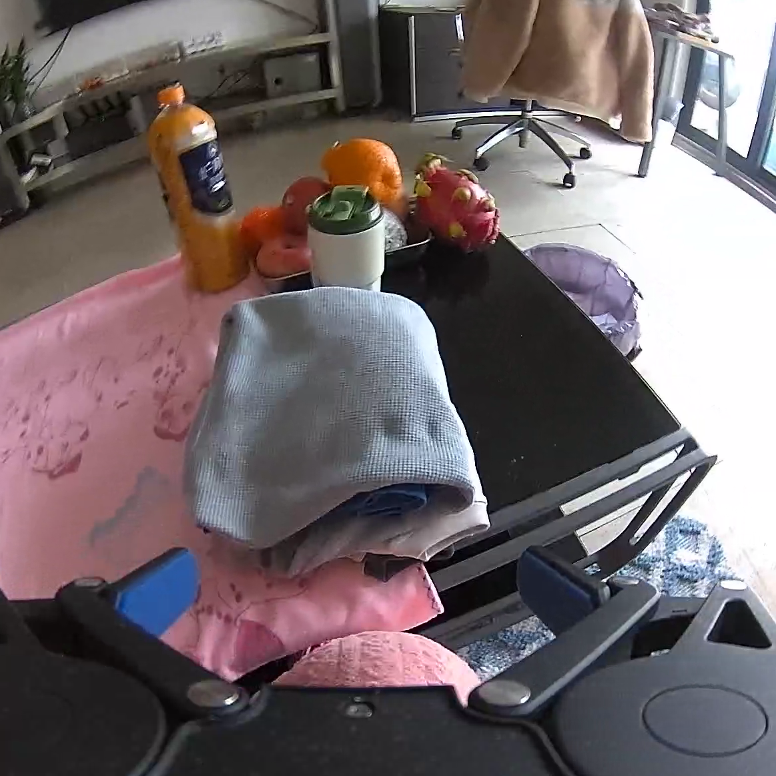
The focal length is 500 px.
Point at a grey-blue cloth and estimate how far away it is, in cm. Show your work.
Location: (331, 413)
Edges: (186, 446), (459, 414)
Size in the image = √((459 − 186)² + (446 − 414)²) = 275 px
Real size ≈ 20.3 cm
Distance from the camera = focal length × real size ÷ size in the image = 500 × 20.3 ÷ 275 = 36.9 cm
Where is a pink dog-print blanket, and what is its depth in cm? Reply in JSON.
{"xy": [44, 413], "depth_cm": 53.5}
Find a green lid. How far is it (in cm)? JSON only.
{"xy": [346, 210], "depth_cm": 48.6}
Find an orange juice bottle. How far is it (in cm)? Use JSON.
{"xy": [197, 186], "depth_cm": 51.7}
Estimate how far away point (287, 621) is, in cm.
35.1
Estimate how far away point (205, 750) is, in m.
0.047
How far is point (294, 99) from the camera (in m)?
1.907
